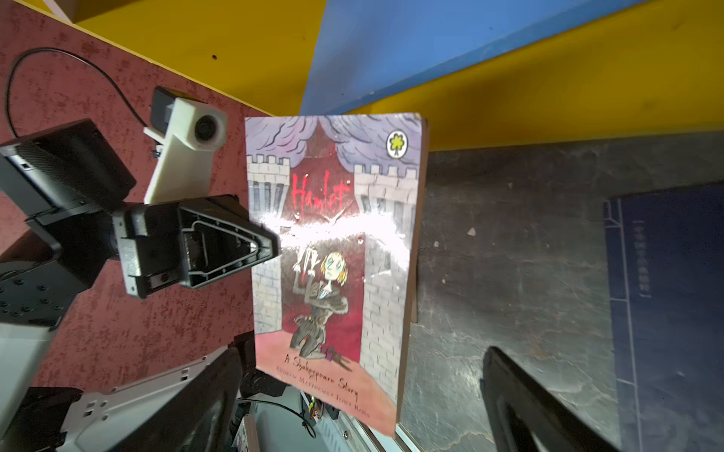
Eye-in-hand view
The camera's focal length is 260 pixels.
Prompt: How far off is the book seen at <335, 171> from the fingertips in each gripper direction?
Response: Roughly 1.1 cm left, 4.2 cm up and 8.9 cm forward.

